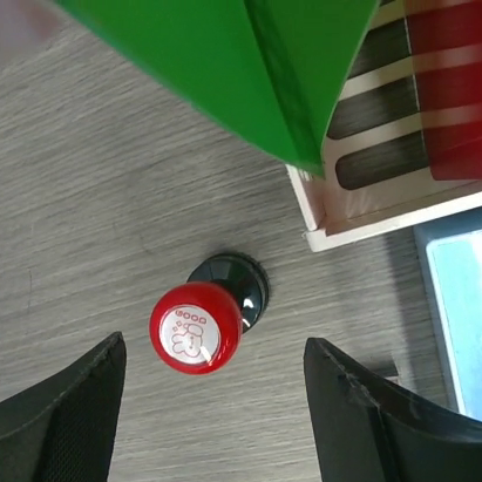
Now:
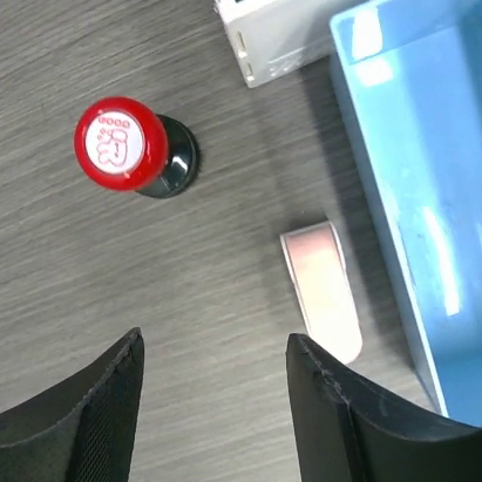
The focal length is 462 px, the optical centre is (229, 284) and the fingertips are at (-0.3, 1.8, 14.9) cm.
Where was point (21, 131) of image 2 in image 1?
[92, 246]
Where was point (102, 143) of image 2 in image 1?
[177, 335]
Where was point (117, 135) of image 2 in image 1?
[193, 329]
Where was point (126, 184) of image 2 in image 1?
[198, 372]
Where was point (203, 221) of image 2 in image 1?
[267, 352]
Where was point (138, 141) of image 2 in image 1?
[214, 338]
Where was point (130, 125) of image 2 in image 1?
[207, 322]
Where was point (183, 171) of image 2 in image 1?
[253, 313]
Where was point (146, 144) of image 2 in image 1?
[221, 342]
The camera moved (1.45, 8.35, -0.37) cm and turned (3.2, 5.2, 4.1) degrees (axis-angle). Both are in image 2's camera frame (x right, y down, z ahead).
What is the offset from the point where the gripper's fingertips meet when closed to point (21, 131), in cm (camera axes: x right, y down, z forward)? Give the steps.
Match in image 1: (92, 246)
Lens distortion: small
Corrected for the turn = (92, 246) rotated by (-3.2, -5.2, -4.1) degrees = (44, 283)
Shift in y = 283 − 131 = 152 px
Pixels from centre = 283 − 284 = -1 px
Depth = (focal length × move down − pixels from centre × move ahead) / shift = (462 × 8.35 − (-1) × (-0.37)) / 152 = (3857.7 − 0.37) / 152 = 3857.33 / 152 = 25.4 cm
Right of the camera ≈ -11.6 cm
Down from the camera ≈ -8.4 cm
From the fingertips = (right, down, depth) − fingertips = (-11.6, -8.4, 25.4) − (-0.3, 1.8, 14.9) = (-11.3, -10.2, 10.5) cm
Between the fingers? no
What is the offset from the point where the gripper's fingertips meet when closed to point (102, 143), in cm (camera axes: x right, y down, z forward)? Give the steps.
Match in image 1: (177, 335)
Lens distortion: small
Corrected for the turn = (177, 335) rotated by (-3.2, -5.2, -4.1) degrees = (138, 367)
Shift in y = 367 − 143 = 224 px
Pixels from centre = 367 − 284 = 83 px
Depth = (focal length × move down − pixels from centre × move ahead) / shift = (462 × 8.35 − 83 × (-0.37)) / 224 = (3857.7 − (-30.71)) / 224 = 3888.41 / 224 = 17.4 cm
Right of the camera = (x − centre x) × depth / focal length = (102 − 229) × 17.4 / 462 = -4.8 cm
Down from the camera = (y − centre y) × depth / focal length = (143 − 284) × 17.4 / 462 = -5.3 cm
From the fingertips = (right, down, depth) − fingertips = (-4.8, -5.3, 17.4) − (-0.3, 1.8, 14.9) = (-4.5, -7.1, 2.5) cm
Between the fingers? no
